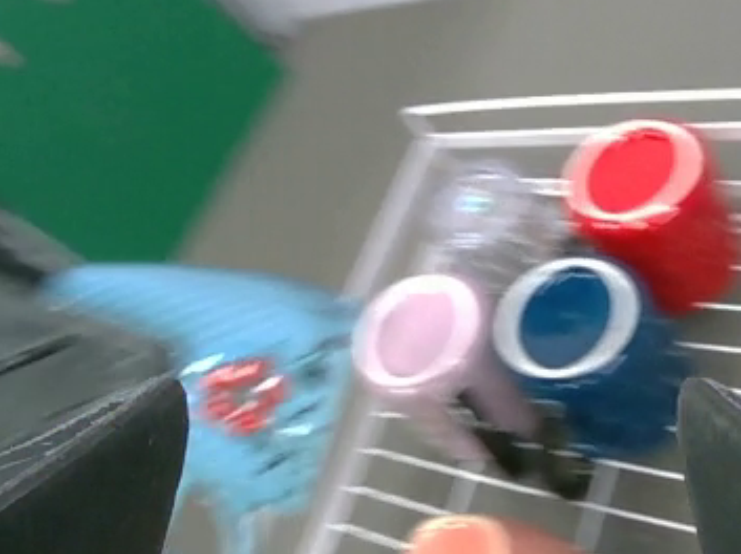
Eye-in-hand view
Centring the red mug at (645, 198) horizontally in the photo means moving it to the left.
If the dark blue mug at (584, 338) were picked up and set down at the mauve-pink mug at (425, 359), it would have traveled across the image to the left.
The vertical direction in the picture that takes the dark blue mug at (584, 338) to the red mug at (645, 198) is up.
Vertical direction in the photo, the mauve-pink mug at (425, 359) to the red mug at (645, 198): up.
